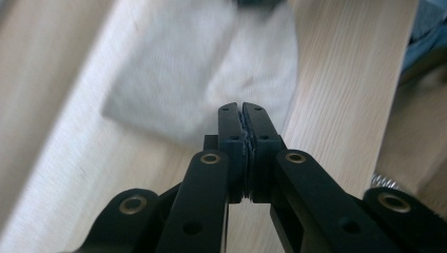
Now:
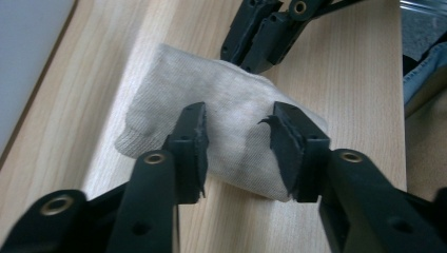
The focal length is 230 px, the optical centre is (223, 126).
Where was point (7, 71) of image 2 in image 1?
out of view
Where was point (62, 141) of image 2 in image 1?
[58, 26]
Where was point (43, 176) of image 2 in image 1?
[36, 57]
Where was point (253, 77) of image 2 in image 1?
moved
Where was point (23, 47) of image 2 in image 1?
out of view
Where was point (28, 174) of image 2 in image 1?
[19, 52]
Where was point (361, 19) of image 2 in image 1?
out of view
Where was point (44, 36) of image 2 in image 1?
out of view
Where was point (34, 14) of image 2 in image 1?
out of view
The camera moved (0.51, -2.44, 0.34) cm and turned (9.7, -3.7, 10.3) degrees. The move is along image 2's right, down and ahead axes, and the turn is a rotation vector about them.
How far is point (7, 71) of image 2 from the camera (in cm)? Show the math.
Match in image 1: out of view, so can't triangulate
Depth by eye ~ 11.1 cm
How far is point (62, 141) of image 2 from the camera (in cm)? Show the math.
Match in image 1: (58, 26)
Lens distortion: small
Corrected for the turn = (58, 26) rotated by (-9.7, 3.7, -10.3) degrees = (76, 99)
Parallax in y = 99 - 141 = -42 px
Pixels from centre = 99 - 126 = -27 px
Depth = (focal length * move down - pixels from centre * move ahead) / parallax = (230 * (-2.44) - (-27) * 0.34) / (-42) = (-561.2 - (-9.18)) / (-42) = -552.02 / (-42) = 13.1 cm
